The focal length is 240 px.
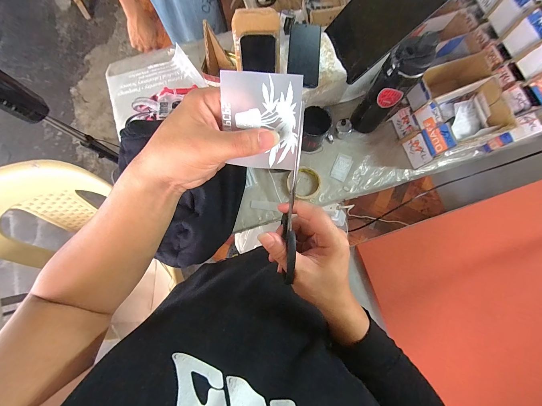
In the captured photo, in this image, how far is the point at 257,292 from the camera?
0.351m

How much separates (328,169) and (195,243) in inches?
16.21

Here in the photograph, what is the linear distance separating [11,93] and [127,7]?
403 millimetres

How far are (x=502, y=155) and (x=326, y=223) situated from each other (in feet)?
4.466

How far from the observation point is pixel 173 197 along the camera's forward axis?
9.87 inches

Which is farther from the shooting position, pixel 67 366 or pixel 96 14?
pixel 96 14

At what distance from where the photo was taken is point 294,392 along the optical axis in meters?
0.205

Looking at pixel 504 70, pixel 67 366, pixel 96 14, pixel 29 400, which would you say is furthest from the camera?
pixel 96 14

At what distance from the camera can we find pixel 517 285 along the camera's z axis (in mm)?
496

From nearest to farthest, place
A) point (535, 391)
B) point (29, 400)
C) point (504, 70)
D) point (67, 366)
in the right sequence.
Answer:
point (29, 400) < point (67, 366) < point (535, 391) < point (504, 70)

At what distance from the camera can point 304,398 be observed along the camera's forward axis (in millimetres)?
202

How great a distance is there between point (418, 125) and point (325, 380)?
632 millimetres

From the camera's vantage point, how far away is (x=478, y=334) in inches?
18.98

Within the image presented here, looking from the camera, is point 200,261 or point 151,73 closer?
point 200,261

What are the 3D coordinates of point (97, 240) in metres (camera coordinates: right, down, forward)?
(-0.185, 0.040, 0.254)

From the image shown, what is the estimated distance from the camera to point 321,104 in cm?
69.2

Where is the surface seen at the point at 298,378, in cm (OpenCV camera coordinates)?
(2.6, 16.5, 22.4)

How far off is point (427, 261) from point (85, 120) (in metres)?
2.096

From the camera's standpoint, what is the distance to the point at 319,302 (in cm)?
26.2

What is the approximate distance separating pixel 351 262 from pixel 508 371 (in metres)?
0.361

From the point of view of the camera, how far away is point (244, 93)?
0.200 metres

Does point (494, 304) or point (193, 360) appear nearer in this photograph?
point (193, 360)

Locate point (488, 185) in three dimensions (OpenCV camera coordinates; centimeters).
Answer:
(91.4, -7.3, 100.4)
